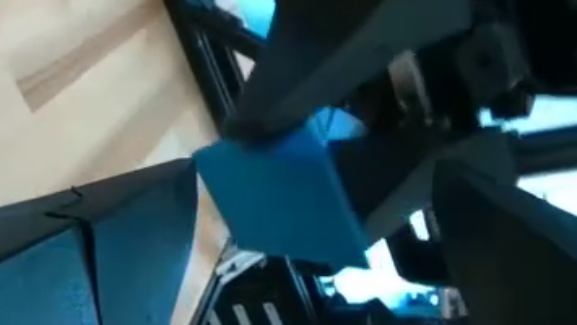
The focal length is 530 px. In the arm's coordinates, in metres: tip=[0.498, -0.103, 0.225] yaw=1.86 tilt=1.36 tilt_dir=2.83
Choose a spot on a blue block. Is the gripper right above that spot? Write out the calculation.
Blue block: pixel (280, 194)
Going straight down, the gripper lands at: (317, 185)
Error right in the image ≈ 0.005 m, ignoring height (the point only appears left of the landing spot because of the viewpoint)
Error up in the image ≈ 0.002 m
Image right, in the arm's axes = (cos(yaw), sin(yaw)) = (cos(1.86), sin(1.86)) = (-0.285, 0.958)
Image up, in the arm's axes = (-sin(yaw), cos(yaw)) = (-0.958, -0.285)
Move = error right × image right + error up × image up = 0.005 × (-0.285, 0.958) + 0.002 × (-0.958, -0.285) = (-0.003, 0.004) m
New position = tip + move = (0.498, -0.103) + (-0.003, 0.004) = (0.495, -0.099) m
Length of the move = √((-0.003)² + 0.004²) = 0.005 m
Lined up (within 0.02 m)? 0.005 < 0.02, so yes
